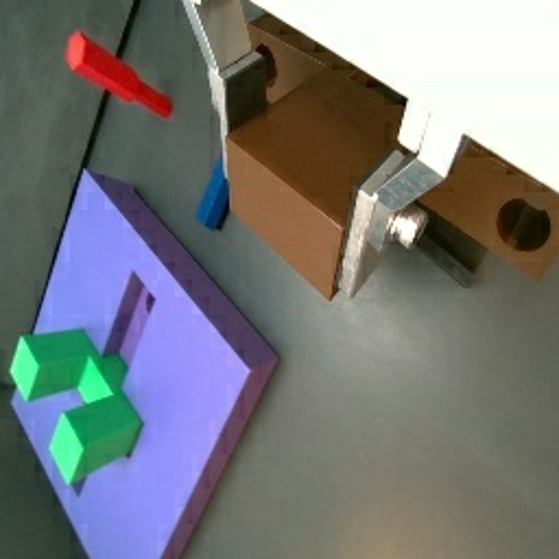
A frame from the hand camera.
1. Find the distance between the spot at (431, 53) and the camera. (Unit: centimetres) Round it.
6
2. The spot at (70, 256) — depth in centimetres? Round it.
34
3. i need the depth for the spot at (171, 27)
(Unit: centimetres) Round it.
36
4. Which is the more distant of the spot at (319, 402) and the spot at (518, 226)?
spot at (319, 402)
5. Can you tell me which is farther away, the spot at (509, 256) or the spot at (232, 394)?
spot at (232, 394)
